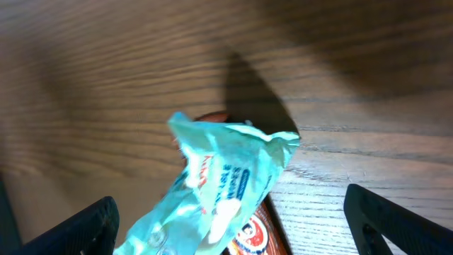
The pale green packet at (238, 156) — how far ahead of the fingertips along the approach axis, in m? About 0.037 metres.
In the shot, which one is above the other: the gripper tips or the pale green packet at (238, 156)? The pale green packet at (238, 156).
